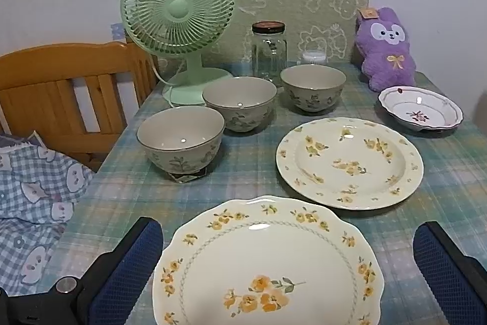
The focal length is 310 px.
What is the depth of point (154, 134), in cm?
41.5
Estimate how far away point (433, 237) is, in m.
0.095
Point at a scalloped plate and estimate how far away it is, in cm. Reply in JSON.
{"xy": [268, 289], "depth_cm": 27.1}
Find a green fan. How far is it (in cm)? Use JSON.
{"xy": [177, 0], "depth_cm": 46.4}
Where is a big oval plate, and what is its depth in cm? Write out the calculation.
Location: (343, 163)
Opposite edges: (276, 151), (422, 175)
Apparent size = √((422 - 276)² + (175 - 151)²) = 148 px
Actual size ≈ 20.3 cm
Depth = focal length · actual size / apparent size = 310 · 20.3 / 148 = 42.5 cm
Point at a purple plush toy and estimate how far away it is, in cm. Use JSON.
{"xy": [382, 40], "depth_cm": 67.0}
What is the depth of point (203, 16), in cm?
49.9
